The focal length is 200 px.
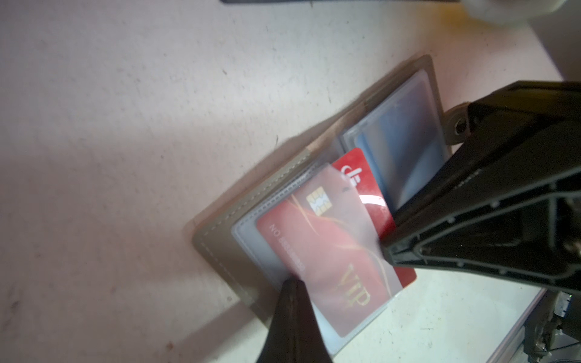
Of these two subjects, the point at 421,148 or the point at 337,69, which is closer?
the point at 337,69

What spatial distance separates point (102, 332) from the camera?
0.069 meters

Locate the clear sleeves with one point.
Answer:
(248, 242)

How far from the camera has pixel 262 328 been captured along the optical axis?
0.321 feet

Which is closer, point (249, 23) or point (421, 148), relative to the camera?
point (249, 23)

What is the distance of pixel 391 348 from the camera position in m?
0.147

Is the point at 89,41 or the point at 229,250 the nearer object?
the point at 89,41

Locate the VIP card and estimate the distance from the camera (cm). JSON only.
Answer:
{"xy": [321, 251], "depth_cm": 9.9}

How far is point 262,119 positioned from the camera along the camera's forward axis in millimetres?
83

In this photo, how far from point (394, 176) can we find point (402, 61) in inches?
2.37

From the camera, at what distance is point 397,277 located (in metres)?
0.121

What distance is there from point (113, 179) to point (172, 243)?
0.091 feet

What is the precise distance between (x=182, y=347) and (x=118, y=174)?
68 millimetres

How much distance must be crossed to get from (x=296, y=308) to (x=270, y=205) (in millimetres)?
38

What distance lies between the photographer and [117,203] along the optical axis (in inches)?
2.61

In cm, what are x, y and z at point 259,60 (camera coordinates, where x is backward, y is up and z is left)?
(-7.9, 4.3, 1.3)

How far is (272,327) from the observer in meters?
0.068

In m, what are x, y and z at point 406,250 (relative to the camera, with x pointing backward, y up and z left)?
(-0.109, -0.036, -0.062)

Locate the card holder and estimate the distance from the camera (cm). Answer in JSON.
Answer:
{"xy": [220, 247], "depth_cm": 8.4}

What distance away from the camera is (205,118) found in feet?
0.242
